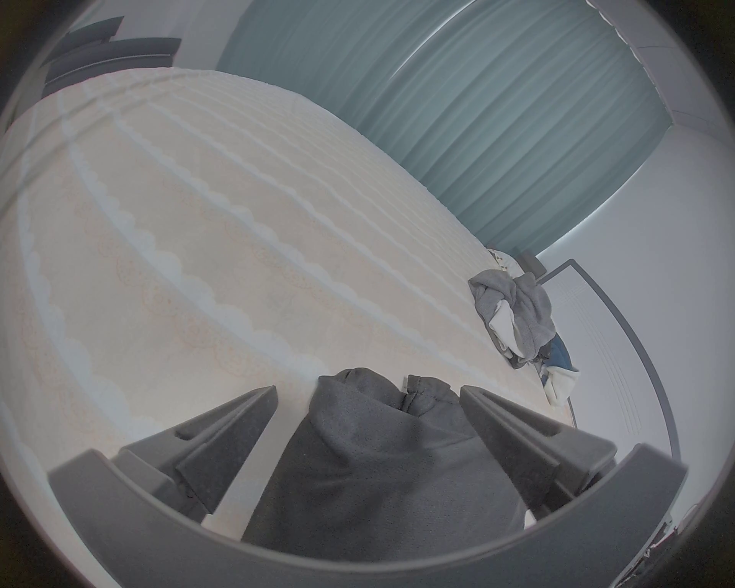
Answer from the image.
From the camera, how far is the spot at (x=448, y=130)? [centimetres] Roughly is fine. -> roughly 101 cm
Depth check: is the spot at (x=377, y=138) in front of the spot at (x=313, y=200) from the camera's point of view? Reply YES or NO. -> NO
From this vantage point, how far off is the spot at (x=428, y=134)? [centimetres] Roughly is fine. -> roughly 106 cm
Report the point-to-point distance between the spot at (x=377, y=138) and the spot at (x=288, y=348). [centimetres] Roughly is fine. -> roughly 153 cm
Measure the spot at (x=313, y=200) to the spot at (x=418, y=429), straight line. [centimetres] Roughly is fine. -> roughly 25 cm
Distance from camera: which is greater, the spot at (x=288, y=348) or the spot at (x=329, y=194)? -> the spot at (x=329, y=194)
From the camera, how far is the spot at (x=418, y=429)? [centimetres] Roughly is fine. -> roughly 11 cm
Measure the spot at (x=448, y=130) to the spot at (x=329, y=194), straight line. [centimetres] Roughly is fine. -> roughly 133 cm
